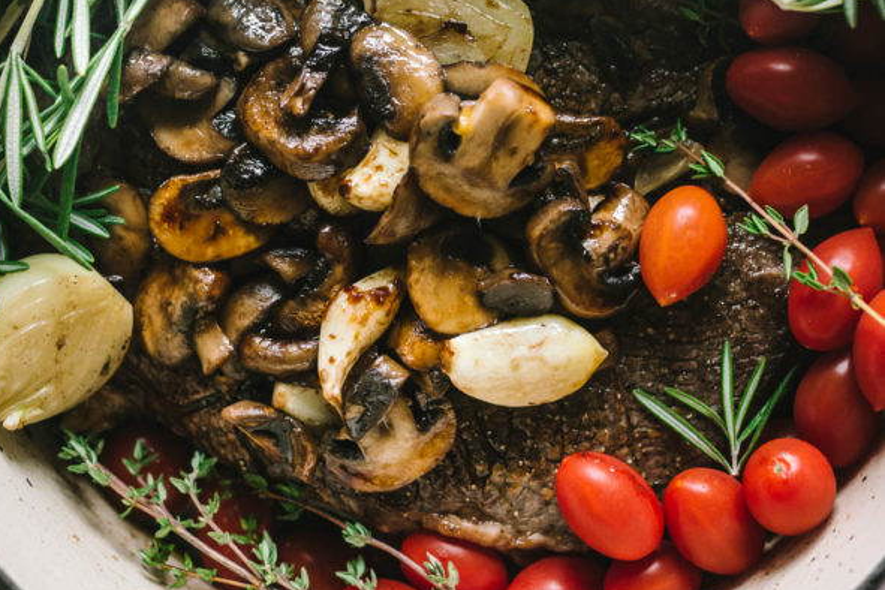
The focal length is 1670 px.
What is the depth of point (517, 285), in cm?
38.6
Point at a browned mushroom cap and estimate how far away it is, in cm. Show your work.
Location: (482, 148)
Edge pixels: (420, 183), (553, 113)
Size in the image = √((553 − 420)² + (183 − 113)²) = 150 px
Physical size ≈ 3.4 cm
Distance = focal length × physical size / size in the image = 1670 × 3.4 / 150 = 37.9 cm
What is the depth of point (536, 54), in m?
0.398
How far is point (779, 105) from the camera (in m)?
0.388
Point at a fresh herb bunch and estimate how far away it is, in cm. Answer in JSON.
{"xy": [285, 578], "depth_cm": 38.6}
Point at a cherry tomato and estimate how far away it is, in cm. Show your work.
Location: (791, 87)
Edge pixels: (727, 77), (857, 99)
Size in the image = √((857 − 727)² + (99 − 77)²) = 132 px
Physical size ≈ 3.1 cm
Distance = focal length × physical size / size in the image = 1670 × 3.1 / 132 = 39.2 cm
